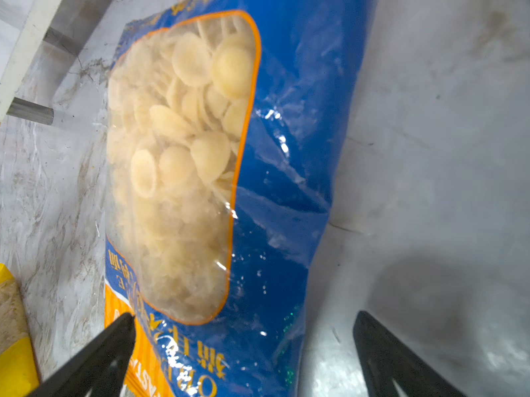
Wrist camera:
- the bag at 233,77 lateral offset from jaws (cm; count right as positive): -0.3
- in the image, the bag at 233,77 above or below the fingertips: above
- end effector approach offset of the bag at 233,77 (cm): 2.4
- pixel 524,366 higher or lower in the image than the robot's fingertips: lower
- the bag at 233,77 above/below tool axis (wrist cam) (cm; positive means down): -8.7
